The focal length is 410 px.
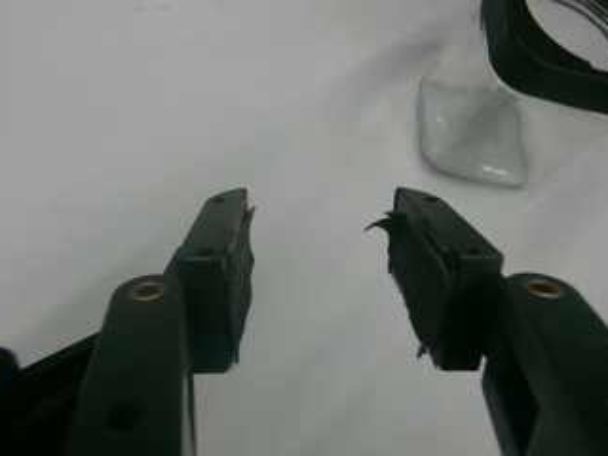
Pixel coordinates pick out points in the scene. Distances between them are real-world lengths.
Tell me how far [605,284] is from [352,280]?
0.472ft

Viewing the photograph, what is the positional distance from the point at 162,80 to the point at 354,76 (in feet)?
0.36

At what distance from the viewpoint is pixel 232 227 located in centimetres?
8.8

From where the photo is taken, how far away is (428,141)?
238 millimetres

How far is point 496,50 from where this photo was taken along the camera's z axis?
0.536 ft

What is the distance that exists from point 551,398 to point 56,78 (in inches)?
9.27

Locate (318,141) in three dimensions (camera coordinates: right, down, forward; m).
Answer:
(0.007, -0.046, 0.222)

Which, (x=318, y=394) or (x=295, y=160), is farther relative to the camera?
(x=295, y=160)

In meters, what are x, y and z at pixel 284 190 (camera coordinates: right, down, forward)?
(-0.010, -0.018, 0.205)

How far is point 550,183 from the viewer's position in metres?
0.25

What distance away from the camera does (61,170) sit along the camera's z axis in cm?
18.4

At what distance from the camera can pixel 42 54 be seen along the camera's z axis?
8.08 inches

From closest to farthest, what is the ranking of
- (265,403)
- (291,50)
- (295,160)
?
(265,403)
(295,160)
(291,50)

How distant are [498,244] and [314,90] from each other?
131mm

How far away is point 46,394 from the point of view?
6.2 cm

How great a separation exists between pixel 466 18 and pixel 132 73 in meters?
0.23

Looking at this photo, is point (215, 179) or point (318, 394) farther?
point (215, 179)

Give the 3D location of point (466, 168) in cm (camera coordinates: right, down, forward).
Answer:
(9.2, -3.4, 23.6)

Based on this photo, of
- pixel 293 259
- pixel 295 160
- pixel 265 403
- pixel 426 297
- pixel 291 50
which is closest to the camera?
pixel 426 297

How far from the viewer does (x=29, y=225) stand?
0.561ft

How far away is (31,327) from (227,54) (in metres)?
0.17

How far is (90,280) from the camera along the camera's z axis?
0.17 meters

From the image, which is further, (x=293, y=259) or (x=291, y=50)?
(x=291, y=50)
